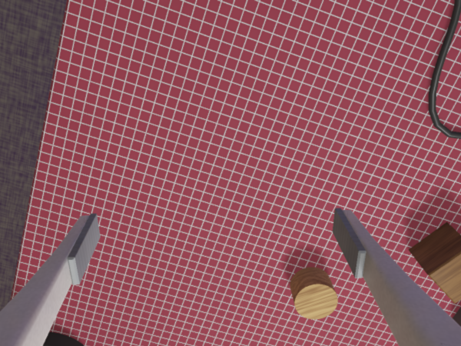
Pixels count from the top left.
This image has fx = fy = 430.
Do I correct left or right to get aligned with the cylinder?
right
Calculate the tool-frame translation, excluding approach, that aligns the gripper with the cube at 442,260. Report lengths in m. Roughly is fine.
0.18 m right and 0.13 m down
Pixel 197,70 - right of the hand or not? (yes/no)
no
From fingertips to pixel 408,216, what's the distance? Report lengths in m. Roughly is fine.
0.29 m
